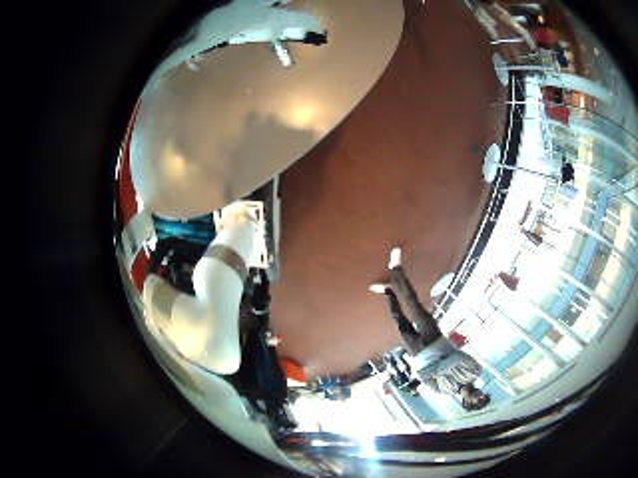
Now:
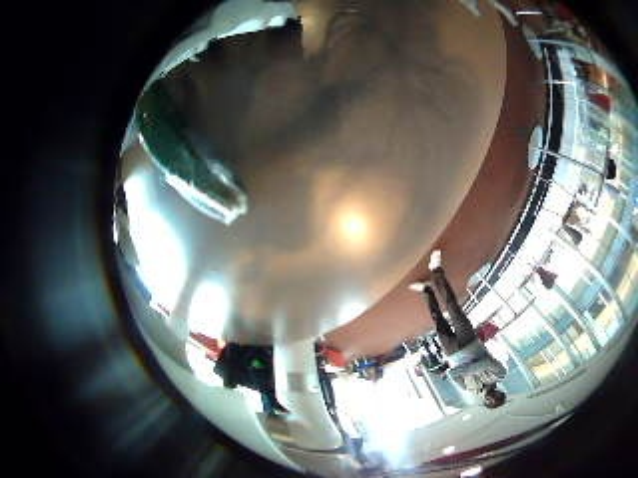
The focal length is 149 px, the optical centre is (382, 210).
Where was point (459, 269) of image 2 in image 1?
[421, 278]
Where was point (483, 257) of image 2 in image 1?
[445, 267]
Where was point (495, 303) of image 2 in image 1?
[462, 313]
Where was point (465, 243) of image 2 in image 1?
[425, 247]
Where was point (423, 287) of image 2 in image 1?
[384, 289]
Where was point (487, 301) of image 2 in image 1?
[453, 312]
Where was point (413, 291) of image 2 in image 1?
[374, 294]
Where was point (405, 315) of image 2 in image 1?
[368, 326]
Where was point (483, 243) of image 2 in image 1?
[443, 250]
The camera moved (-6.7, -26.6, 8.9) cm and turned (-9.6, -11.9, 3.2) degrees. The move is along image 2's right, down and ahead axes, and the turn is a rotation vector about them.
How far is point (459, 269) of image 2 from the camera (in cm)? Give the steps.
Same point in image 1: (421, 278)
Lens distortion: too large to triangulate
Depth ≈ 184.0 cm
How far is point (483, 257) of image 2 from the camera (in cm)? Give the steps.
Same point in image 1: (445, 267)
Lens distortion: too large to triangulate
Depth ≈ 197.6 cm
